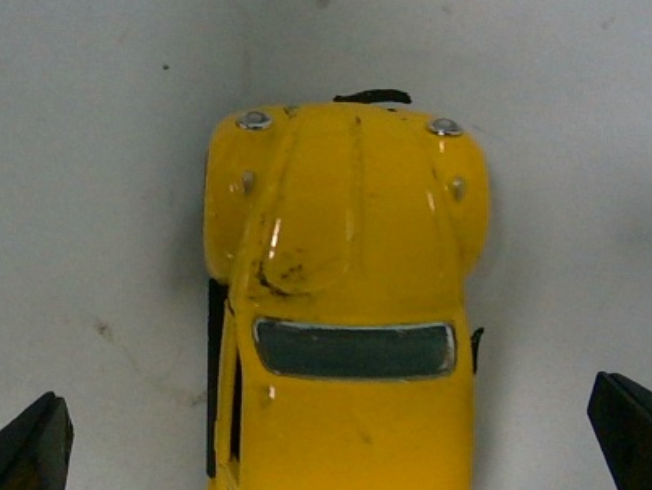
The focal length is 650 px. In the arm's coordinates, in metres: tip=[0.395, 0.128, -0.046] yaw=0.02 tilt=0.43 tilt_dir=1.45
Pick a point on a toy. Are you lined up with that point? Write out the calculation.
Toy: pixel (344, 211)
Where the gripper would land: (301, 397)
Offset right in the picture ≈ 0.006 m
Offset up in the picture ≈ 0.029 m
Picture right, in the arm's axes = (cos(yaw), sin(yaw)) = (cos(0.02), sin(0.02)) = (1.000, 0.020)
Picture up, in the arm's axes = (-sin(yaw), cos(yaw)) = (-0.020, 1.000)
Move = offset right × picture right + offset up × picture up = 0.006 × (1.000, 0.020) + 0.029 × (-0.020, 1.000) = (0.005, 0.029) m
Target = tip + move = (0.395, 0.128) + (0.005, 0.029) = (0.400, 0.157) m
Distance to move = √(0.005² + 0.029²) = 0.029 m
Lined up (within 0.02 m)? 0.029 ≥ 0.02, so no
